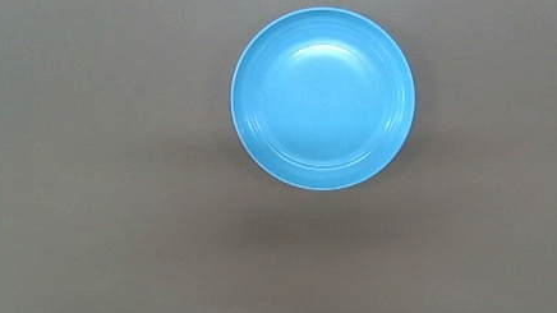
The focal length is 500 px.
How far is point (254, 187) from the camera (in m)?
0.58
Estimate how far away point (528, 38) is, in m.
0.54
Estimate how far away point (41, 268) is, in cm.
60.2
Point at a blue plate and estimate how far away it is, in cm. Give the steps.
Position in the image: (322, 99)
Edges: (230, 99), (415, 99)
Size in pixels = 415 − 230 = 185 px
Real size ≈ 19.9 cm
Depth = focal length × real size ÷ size in pixels = 500 × 19.9 ÷ 185 = 53.8 cm
